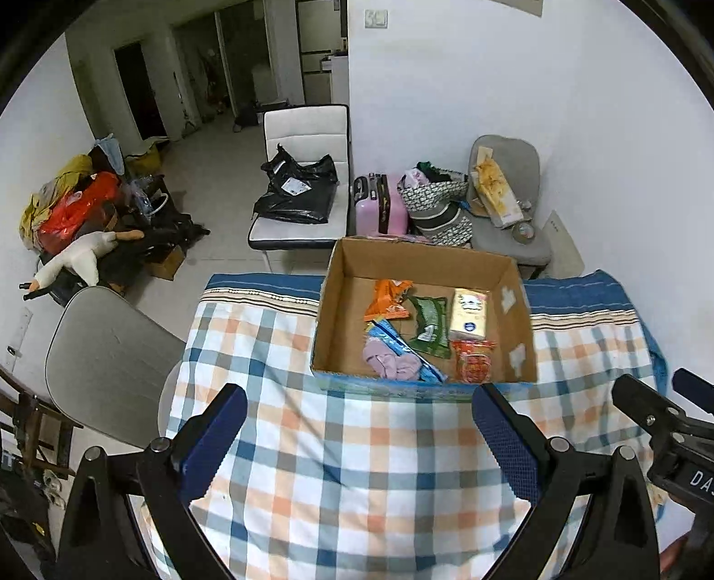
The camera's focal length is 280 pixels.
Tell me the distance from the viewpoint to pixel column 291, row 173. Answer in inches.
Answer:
47.0
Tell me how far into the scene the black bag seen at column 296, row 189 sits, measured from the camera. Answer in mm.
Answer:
1182
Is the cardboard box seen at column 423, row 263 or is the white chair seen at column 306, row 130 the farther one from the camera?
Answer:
white chair
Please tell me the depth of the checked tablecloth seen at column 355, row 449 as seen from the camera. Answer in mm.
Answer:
378
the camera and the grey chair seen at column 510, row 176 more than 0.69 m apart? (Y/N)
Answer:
Y
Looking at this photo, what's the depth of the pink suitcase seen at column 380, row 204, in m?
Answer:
1.138
